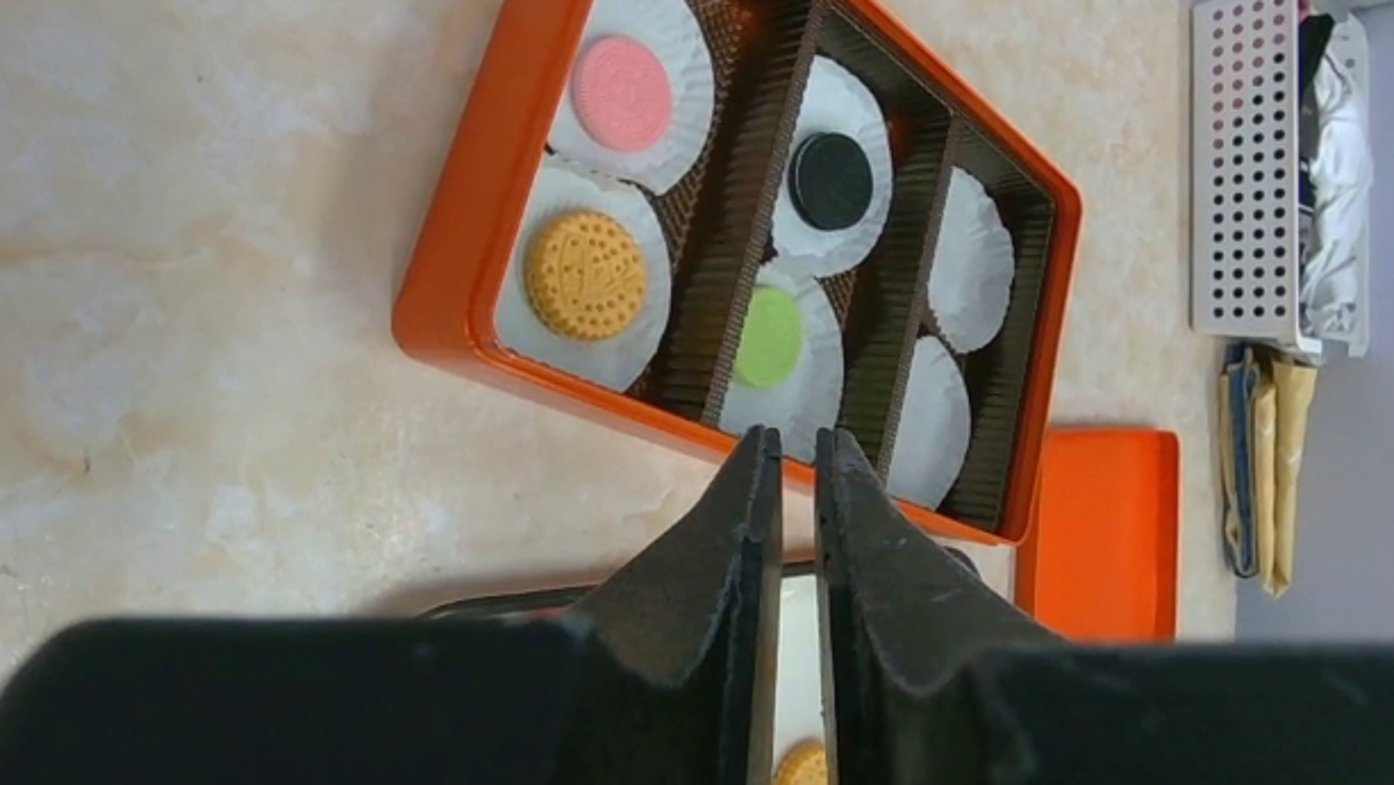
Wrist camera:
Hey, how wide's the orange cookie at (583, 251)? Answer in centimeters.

Looks like 4.7cm.

